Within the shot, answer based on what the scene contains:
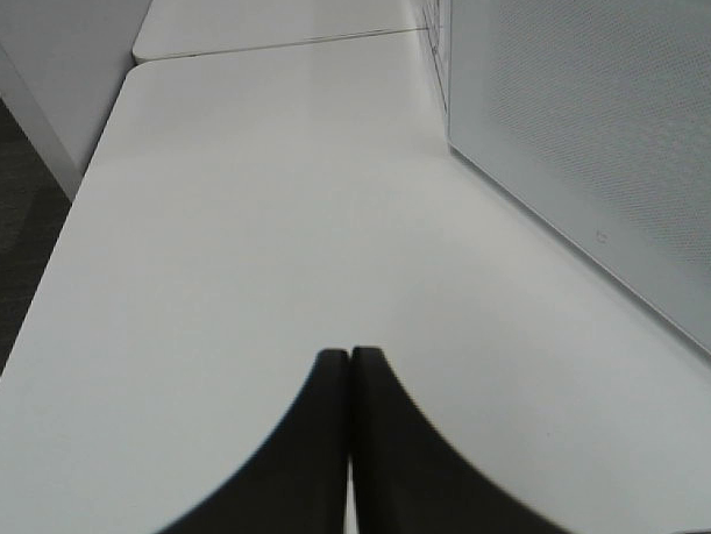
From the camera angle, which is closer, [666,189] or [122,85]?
[666,189]

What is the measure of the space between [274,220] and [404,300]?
5.94 inches

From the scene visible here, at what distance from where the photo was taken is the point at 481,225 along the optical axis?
0.489 meters

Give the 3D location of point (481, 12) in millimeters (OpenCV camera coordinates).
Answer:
(94, -191, 426)

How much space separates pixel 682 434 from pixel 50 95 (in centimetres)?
61.1

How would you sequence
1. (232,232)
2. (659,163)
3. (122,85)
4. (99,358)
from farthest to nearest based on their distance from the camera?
(122,85) → (232,232) → (99,358) → (659,163)

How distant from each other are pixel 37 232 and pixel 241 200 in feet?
4.664

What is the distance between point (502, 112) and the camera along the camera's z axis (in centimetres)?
45.7

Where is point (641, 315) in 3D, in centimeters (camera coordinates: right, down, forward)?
(20.3, 3.4, 41.6)

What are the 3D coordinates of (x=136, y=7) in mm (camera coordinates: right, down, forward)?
(-307, -364, 793)

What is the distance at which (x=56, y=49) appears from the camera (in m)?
0.585

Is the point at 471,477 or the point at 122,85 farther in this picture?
the point at 122,85

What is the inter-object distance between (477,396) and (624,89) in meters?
0.212

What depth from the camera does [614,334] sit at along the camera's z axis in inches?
16.11

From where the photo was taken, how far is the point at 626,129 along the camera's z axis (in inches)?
13.86

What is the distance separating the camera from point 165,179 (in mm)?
578

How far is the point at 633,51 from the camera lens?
0.322 meters

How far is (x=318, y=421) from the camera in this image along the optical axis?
0.288 ft

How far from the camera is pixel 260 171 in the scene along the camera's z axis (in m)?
0.568

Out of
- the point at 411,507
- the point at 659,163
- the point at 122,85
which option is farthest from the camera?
the point at 122,85

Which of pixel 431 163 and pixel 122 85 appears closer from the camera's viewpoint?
pixel 431 163

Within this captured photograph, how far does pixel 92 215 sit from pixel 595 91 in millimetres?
454

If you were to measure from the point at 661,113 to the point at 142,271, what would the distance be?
1.341 feet
